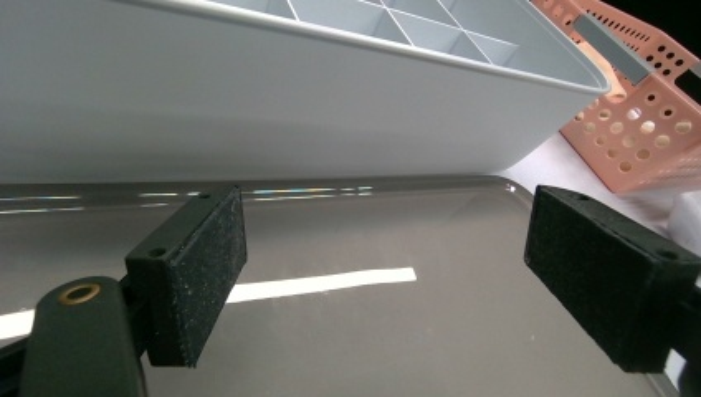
Operator: How far back from the lens is the shiny metal tray near x=346, y=331 in meters? Answer in JSON.
Robot: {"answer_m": 0.129}
Operator: If you measured from the camera, would the surface at x=571, y=330 or the surface at x=30, y=25 be closer? Answer in JSON.
Robot: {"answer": "surface at x=30, y=25"}
Operator: Seen from the camera, which is farther off, the surface at x=457, y=252 or the surface at x=243, y=305? Answer in JSON.
Robot: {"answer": "surface at x=457, y=252"}
